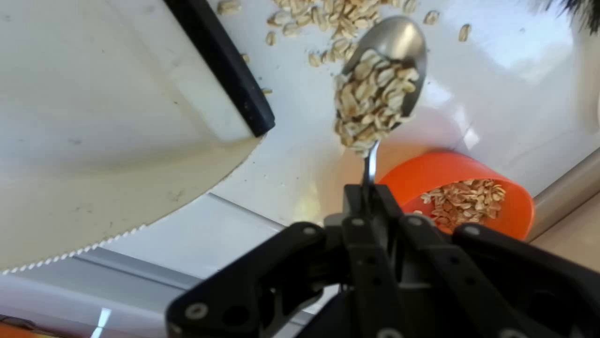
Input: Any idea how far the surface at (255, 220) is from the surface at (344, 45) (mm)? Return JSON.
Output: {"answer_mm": 150}
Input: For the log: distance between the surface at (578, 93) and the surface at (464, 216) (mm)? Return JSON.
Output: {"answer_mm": 116}
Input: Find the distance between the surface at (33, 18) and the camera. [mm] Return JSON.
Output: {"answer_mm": 169}
